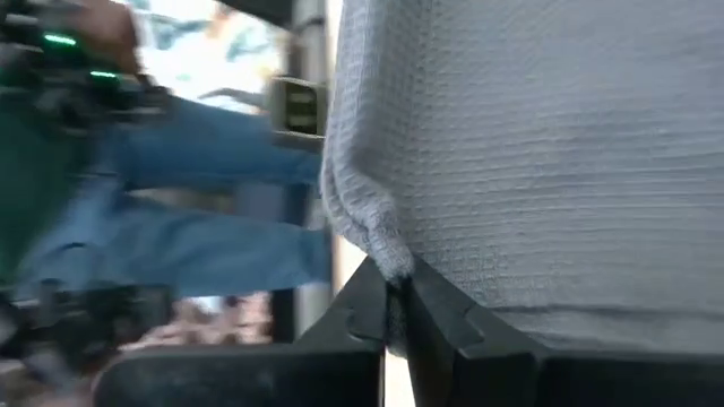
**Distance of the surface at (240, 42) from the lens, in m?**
Approximately 1.965 m

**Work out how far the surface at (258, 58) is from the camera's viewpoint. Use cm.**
Approximately 200.7 cm

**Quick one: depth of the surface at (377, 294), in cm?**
Approximately 7.7 cm

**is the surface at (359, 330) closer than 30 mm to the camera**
No

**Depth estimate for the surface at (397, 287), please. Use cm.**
Approximately 9.0 cm

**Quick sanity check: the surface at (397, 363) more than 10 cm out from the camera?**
Yes

